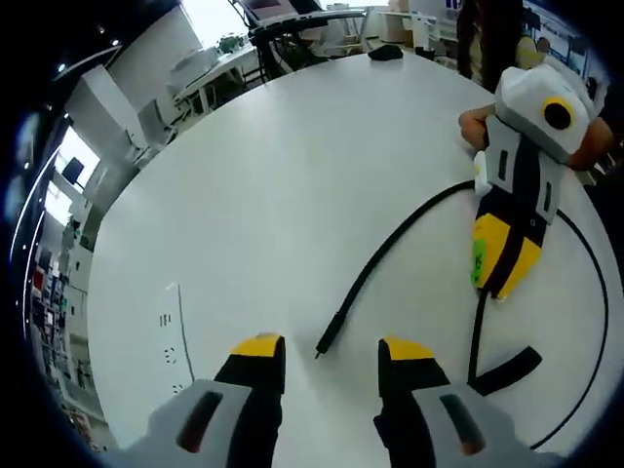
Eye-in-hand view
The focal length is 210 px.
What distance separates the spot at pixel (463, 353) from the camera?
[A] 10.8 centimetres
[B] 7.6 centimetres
[A]
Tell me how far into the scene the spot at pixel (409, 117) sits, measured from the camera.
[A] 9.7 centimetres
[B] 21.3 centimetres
[B]
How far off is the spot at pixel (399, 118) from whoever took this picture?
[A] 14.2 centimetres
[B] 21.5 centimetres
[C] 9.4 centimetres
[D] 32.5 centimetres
[B]
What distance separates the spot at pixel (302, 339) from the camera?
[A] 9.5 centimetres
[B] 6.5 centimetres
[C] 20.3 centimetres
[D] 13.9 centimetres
[D]
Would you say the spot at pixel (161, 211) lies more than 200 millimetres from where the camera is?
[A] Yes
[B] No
[A]
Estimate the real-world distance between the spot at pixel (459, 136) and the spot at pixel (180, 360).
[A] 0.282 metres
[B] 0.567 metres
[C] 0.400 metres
[C]
